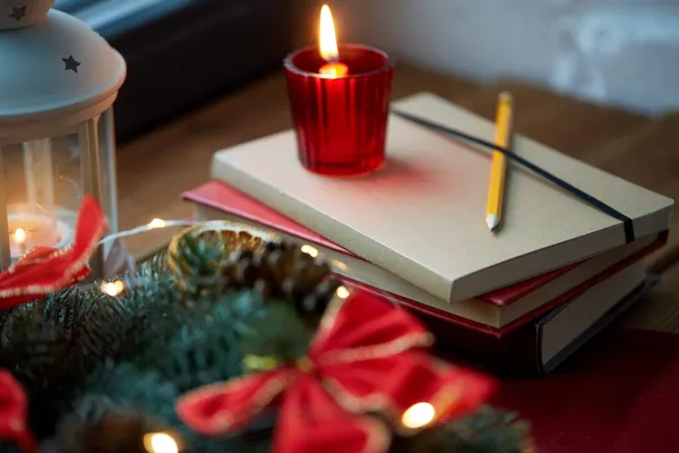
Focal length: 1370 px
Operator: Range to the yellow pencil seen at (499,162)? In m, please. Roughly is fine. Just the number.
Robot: 0.73
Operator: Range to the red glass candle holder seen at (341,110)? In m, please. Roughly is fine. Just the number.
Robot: 0.70
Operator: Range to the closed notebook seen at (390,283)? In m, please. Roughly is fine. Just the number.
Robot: 0.67
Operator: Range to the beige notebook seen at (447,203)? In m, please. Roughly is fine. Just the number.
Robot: 0.70
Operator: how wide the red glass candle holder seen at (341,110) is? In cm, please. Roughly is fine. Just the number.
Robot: 5
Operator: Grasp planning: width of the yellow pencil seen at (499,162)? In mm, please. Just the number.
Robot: 7
